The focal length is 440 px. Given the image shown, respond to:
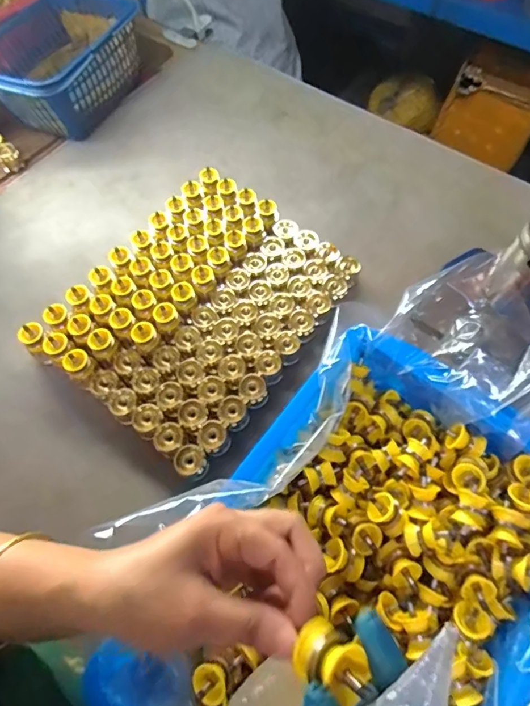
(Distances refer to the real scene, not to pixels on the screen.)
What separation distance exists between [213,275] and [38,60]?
524mm

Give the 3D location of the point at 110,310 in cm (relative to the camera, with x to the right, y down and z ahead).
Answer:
(-17.5, -5.1, 50.2)

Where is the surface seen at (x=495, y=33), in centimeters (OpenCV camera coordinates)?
(53.3, -73.9, 92.6)

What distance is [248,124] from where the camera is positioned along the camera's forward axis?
2.179 feet

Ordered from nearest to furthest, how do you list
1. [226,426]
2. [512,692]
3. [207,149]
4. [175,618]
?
[175,618] < [512,692] < [226,426] < [207,149]

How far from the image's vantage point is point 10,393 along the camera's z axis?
0.512m

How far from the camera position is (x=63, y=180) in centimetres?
63.4

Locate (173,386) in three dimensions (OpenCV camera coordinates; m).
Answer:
(-0.099, 0.033, 0.487)

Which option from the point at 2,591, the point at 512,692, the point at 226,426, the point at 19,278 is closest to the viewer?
the point at 2,591

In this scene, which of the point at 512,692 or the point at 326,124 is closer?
the point at 512,692

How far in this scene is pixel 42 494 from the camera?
470mm

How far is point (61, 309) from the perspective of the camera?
490 millimetres

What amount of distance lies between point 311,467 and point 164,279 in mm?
268

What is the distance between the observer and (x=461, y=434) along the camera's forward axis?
38.1 centimetres

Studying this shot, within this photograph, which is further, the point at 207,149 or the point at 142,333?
the point at 207,149

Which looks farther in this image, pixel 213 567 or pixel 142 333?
pixel 142 333

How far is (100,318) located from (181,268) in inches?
4.25

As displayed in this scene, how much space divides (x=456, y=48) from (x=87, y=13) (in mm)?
1186

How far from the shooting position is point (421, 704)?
0.614 ft

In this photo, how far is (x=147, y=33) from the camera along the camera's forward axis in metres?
0.753

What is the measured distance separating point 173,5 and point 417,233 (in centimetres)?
83.8

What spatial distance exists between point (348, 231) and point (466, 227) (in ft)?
0.529

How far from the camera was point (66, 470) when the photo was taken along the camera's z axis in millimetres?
479
